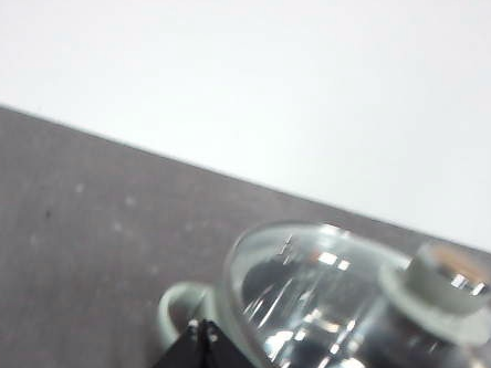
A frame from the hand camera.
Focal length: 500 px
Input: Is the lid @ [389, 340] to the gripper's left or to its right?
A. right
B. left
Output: A.
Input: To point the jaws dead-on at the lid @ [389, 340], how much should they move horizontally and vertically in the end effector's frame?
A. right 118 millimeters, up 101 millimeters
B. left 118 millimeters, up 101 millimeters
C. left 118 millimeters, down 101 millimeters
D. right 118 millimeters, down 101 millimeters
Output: D.
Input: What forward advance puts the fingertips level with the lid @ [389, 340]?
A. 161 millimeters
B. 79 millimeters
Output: A.
